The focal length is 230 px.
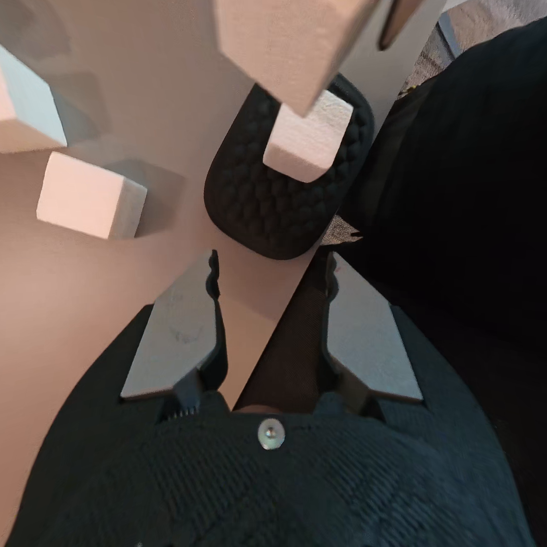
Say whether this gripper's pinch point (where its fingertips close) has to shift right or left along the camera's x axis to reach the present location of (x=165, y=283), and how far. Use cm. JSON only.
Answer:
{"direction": "left", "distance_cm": 11.0}

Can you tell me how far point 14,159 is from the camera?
0.20 m

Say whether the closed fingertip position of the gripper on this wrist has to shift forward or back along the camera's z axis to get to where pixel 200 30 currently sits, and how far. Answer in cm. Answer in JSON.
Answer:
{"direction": "forward", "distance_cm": 5.1}

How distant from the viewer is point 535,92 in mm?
147

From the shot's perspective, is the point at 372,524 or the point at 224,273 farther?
the point at 224,273

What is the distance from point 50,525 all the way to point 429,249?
22.4 centimetres

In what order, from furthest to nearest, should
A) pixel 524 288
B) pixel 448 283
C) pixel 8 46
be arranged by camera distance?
pixel 8 46 > pixel 448 283 > pixel 524 288

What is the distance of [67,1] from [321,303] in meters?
0.34

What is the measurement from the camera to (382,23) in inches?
8.87

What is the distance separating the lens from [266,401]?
0.25m

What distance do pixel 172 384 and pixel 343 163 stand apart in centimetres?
23.2

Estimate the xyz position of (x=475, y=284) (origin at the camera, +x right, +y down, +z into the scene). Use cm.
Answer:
(12.8, 0.7, 14.5)

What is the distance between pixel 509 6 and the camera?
3.389 ft

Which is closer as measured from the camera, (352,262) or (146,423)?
(146,423)

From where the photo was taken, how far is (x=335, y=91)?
21.3 cm

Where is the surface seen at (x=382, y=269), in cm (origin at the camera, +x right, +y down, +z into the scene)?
(10.7, -0.4, 22.5)

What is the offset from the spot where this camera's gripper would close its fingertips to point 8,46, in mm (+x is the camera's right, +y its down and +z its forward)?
(-212, -166, 31)

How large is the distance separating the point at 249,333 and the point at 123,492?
0.22m

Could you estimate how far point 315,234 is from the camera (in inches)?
9.22

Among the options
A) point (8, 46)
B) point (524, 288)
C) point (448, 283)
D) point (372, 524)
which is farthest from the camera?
point (8, 46)

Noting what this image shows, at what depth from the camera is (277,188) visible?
21.8cm

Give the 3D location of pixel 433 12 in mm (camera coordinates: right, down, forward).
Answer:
(163, -266, 233)

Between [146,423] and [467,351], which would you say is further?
[467,351]

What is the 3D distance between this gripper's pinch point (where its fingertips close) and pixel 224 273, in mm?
104

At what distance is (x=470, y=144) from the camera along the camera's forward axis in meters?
0.17

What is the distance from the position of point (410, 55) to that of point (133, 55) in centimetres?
26.8

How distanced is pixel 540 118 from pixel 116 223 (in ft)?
0.97
